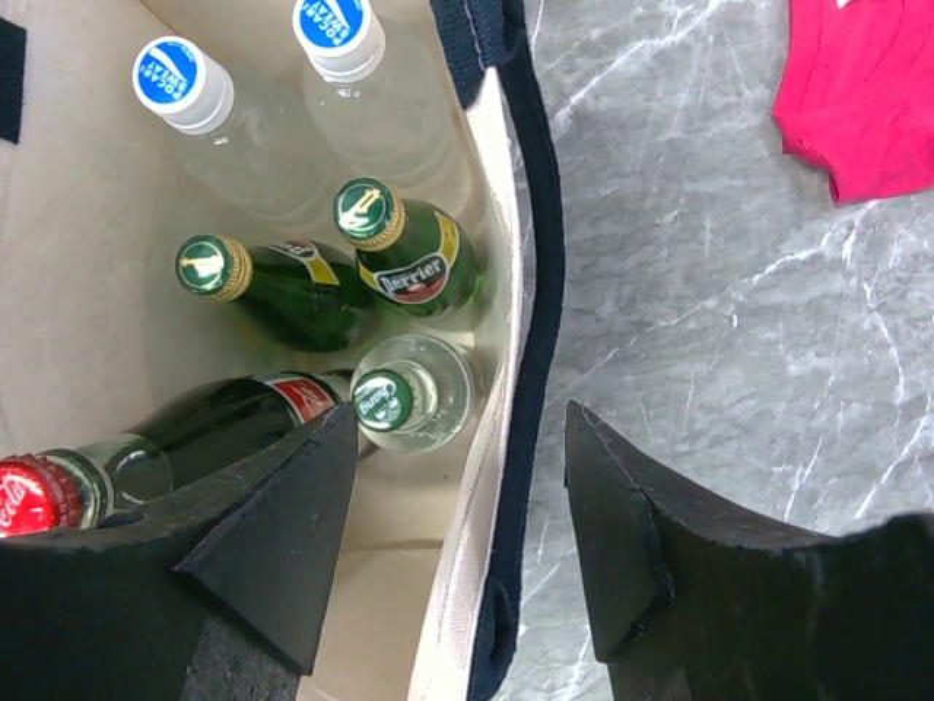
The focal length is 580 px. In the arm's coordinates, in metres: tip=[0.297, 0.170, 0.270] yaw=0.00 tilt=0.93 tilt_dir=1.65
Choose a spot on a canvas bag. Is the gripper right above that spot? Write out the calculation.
Canvas bag: at (108, 342)
Where the gripper would land: (514, 390)
Gap right in the picture: about -0.159 m
Gap up in the picture: about 0.025 m
Picture right, in the arm's axes = (cos(yaw), sin(yaw)) = (cos(0.00), sin(0.00)) = (1.000, 0.000)
Picture up, in the arm's axes = (-sin(yaw), cos(yaw)) = (0.000, 1.000)
Move = gap right * picture right + gap up * picture up = -0.159 * (1.000, 0.000) + 0.025 * (0.000, 1.000) = (-0.159, 0.025) m
New position = tip + move = (0.297, 0.170) + (-0.159, 0.025) = (0.138, 0.195) m
Length of the move = sqrt((-0.159)^2 + 0.025^2) = 0.161 m
Lined up (within 0.02 m)? 0.161 >= 0.02, so no
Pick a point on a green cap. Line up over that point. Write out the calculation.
Green cap: at (384, 400)
Where the gripper would land: (514, 390)
Gap right in the picture: about -0.046 m
Gap up in the picture: about 0.000 m
Picture right, in the arm's axes = (cos(yaw), sin(yaw)) = (cos(0.00), sin(0.00)) = (1.000, 0.000)
Picture up, in the arm's axes = (-sin(yaw), cos(yaw)) = (0.000, 1.000)
Move = gap right * picture right + gap up * picture up = -0.046 * (1.000, 0.000) + 0.000 * (0.000, 1.000) = (-0.046, 0.000) m
New position = tip + move = (0.297, 0.170) + (-0.046, 0.000) = (0.251, 0.170) m
Length of the move = sqrt((-0.046)^2 + 0.000^2) = 0.046 m
Lined up before the move (within 0.02 m)? 0.046 >= 0.02, so no
